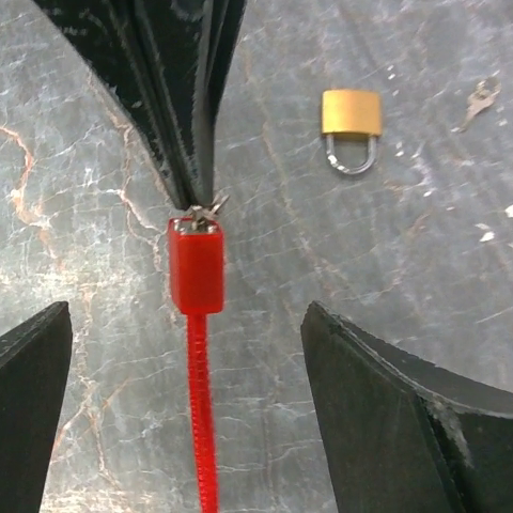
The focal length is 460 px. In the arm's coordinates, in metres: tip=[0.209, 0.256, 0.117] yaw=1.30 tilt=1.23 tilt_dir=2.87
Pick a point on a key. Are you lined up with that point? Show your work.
Key: pixel (482, 98)
Going straight down, the gripper lands at: (187, 322)
Gap right in the image ≈ 0.198 m
Gap up in the image ≈ 0.170 m
Image right, in the arm's axes = (cos(yaw), sin(yaw)) = (cos(1.30), sin(1.30)) = (0.267, 0.964)
Image up, in the arm's axes = (-sin(yaw), cos(yaw)) = (-0.964, 0.267)
Move = gap right × image right + gap up × image up = 0.198 × (0.267, 0.964) + 0.170 × (-0.964, 0.267) = (-0.111, 0.236) m
Target = tip + move = (0.209, 0.256) + (-0.111, 0.236) = (0.098, 0.492) m
Distance to move = √((-0.111)² + 0.236²) = 0.261 m
Lined up (within 0.02 m)? 0.261 ≥ 0.02, so no
